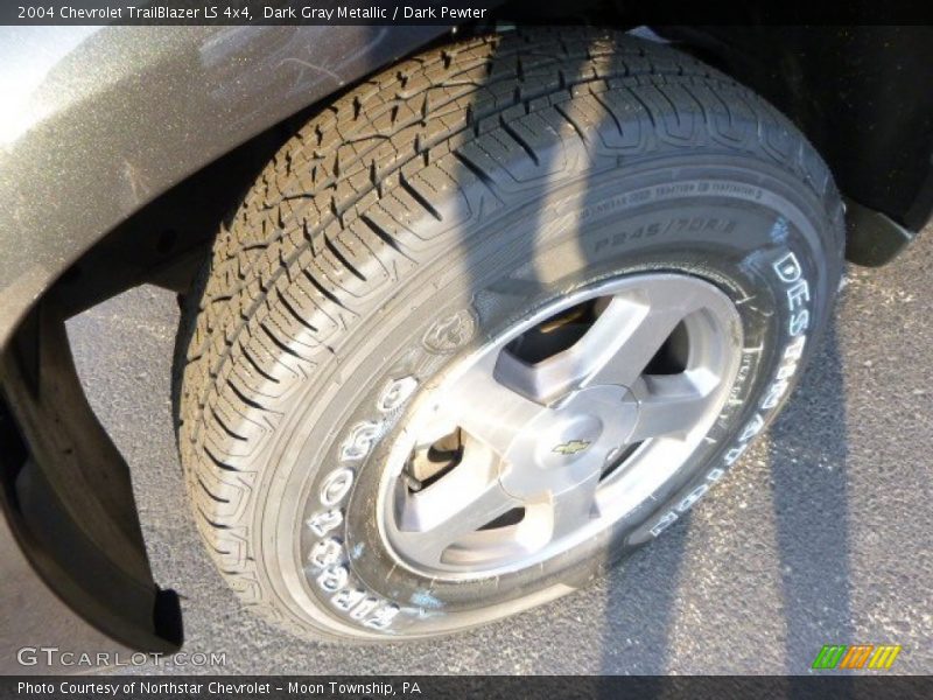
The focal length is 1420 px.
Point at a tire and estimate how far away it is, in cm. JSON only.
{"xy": [456, 280], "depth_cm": 132.6}
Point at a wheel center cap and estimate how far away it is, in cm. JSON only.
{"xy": [569, 441], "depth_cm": 157.7}
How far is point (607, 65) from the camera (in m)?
1.38
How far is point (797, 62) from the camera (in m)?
1.73
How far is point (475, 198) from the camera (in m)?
1.30
